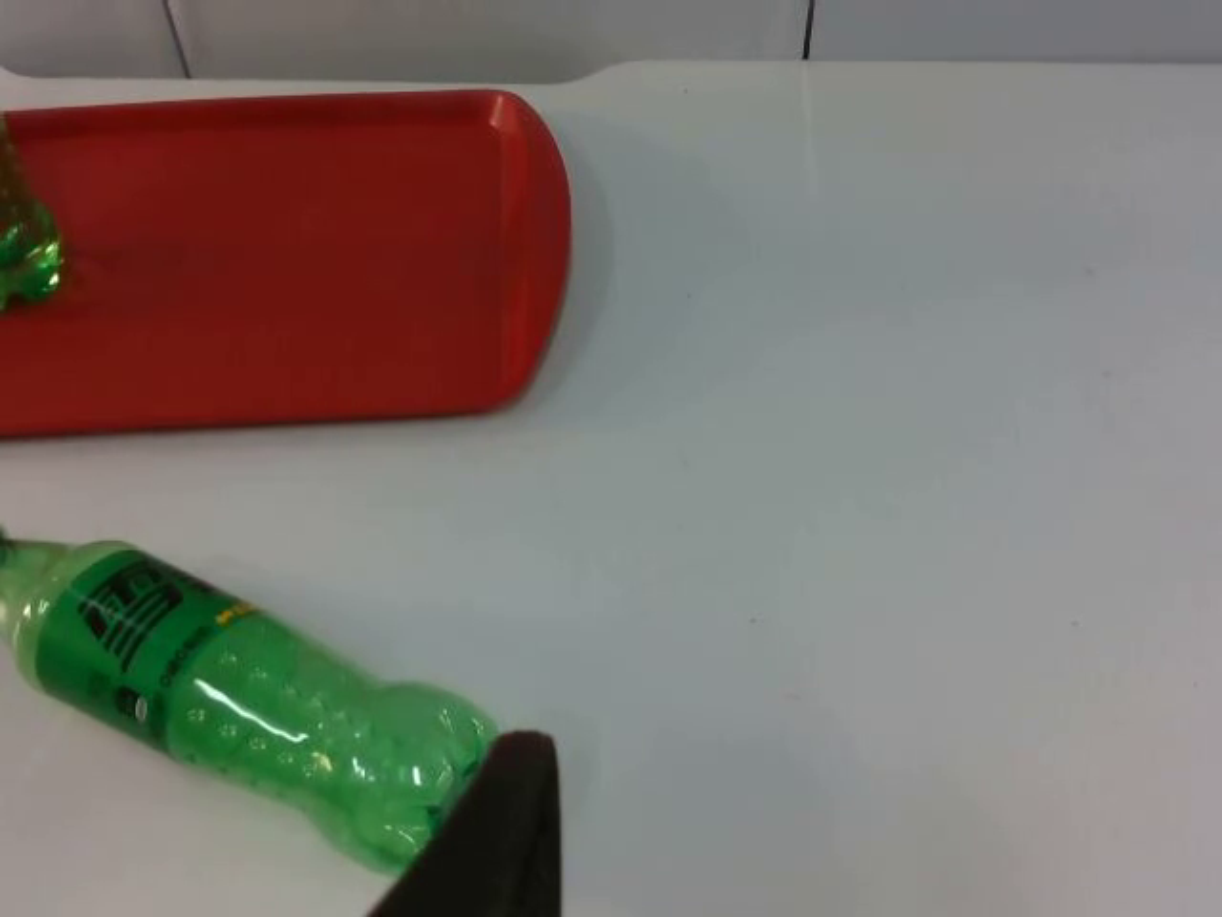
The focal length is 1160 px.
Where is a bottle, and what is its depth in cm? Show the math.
Location: (117, 631)
Endpoints: (184, 761), (259, 610)
Apparent span = √((259 − 184)² + (761 − 610)²) = 169 px
Physical span ≈ 5.5 cm
Distance from the camera = focal length × physical span ÷ apparent span = 1160 × 5.5 ÷ 169 = 37.8 cm
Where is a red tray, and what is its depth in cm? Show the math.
Location: (316, 256)
Endpoints: (68, 270), (567, 247)
Apparent span = √((567 − 68)² + (270 − 247)²) = 500 px
Physical span ≈ 26.0 cm
Distance from the camera = focal length × physical span ÷ apparent span = 1160 × 26.0 ÷ 500 = 60.3 cm
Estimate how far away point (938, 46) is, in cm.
72.1
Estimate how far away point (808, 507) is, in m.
0.498
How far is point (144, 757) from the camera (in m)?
0.431
